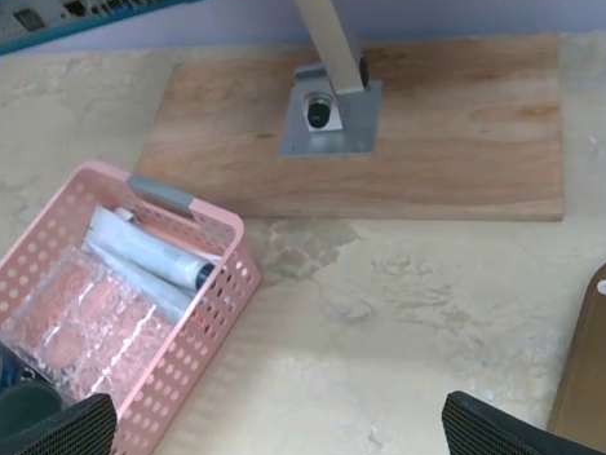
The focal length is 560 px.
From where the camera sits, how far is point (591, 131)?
0.525 metres

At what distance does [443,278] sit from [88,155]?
1.491 feet

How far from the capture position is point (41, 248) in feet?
1.765

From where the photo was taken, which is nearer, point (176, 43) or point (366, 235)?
point (366, 235)

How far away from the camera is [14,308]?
528 millimetres

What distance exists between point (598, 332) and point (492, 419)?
1.113 feet

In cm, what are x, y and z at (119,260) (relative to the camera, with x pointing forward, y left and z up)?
(53.0, 17.5, -3.2)

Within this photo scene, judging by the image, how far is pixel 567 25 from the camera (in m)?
0.590

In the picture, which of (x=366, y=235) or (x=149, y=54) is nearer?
(x=366, y=235)

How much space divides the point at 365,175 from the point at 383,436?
24.4 centimetres

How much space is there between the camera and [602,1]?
56.2 centimetres

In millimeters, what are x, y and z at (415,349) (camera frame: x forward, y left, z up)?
(455, -91, -100)

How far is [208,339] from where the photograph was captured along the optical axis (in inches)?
18.61

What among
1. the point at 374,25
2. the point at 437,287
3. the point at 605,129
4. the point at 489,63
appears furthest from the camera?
the point at 374,25

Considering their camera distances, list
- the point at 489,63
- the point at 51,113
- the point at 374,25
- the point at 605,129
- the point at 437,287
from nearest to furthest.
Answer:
1. the point at 437,287
2. the point at 605,129
3. the point at 489,63
4. the point at 374,25
5. the point at 51,113

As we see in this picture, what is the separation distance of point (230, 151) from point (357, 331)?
250 millimetres

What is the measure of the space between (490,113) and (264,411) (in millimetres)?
350

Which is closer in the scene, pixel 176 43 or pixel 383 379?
pixel 383 379

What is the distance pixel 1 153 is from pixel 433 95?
0.554 meters

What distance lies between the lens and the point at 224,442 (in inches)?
17.80

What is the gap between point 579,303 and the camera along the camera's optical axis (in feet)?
1.453

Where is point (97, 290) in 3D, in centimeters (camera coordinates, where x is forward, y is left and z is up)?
(53.6, 20.0, -6.1)

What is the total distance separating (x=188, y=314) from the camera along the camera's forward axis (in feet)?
1.408
